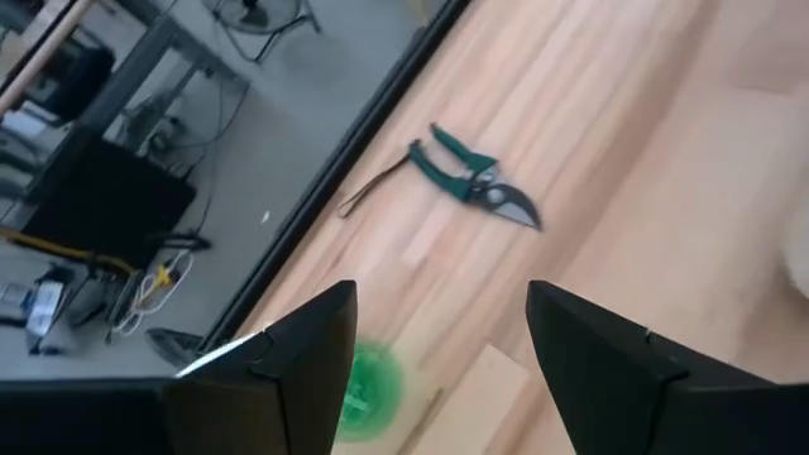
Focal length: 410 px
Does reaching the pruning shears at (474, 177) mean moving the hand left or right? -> right
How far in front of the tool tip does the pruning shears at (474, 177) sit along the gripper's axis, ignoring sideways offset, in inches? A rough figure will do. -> 11 inches
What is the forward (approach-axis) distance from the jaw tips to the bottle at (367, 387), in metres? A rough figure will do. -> 0.19 metres
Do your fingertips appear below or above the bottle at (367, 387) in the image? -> above
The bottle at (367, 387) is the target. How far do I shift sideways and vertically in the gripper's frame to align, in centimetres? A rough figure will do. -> left 5 centimetres; down 19 centimetres
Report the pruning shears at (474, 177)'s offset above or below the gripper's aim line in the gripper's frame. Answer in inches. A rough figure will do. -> down 1 inch
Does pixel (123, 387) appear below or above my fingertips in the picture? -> below
